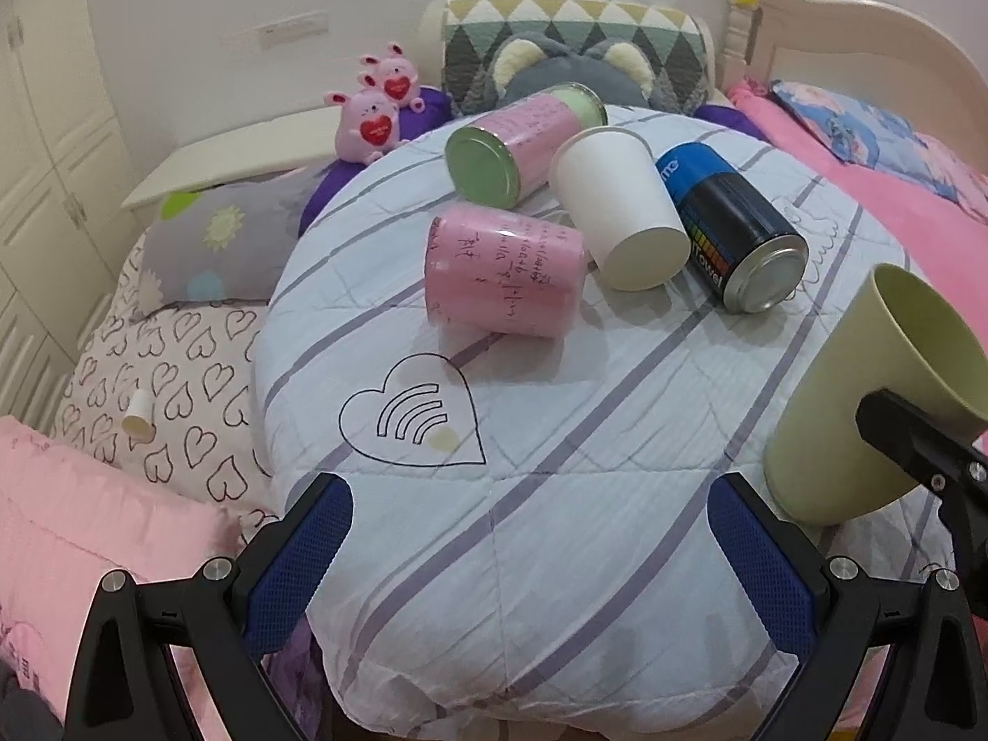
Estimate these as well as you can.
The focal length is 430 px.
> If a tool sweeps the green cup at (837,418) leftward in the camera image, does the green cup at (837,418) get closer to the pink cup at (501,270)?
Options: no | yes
yes
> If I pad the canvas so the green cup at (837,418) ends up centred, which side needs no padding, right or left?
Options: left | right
left
